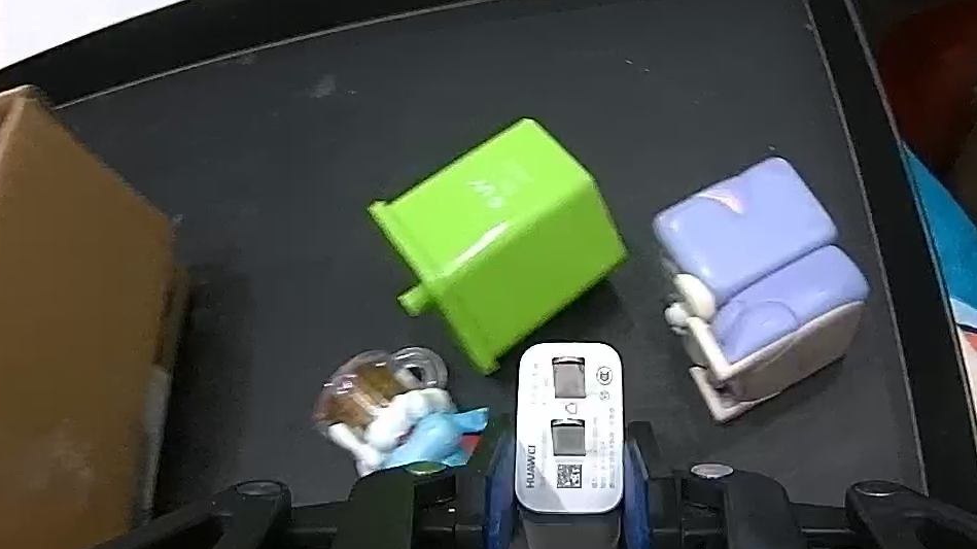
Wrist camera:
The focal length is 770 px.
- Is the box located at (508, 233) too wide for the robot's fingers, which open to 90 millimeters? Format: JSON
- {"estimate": false}
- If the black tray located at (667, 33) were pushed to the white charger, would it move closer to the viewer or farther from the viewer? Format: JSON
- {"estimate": "closer"}
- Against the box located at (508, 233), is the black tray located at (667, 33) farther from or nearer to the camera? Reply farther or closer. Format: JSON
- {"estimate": "farther"}
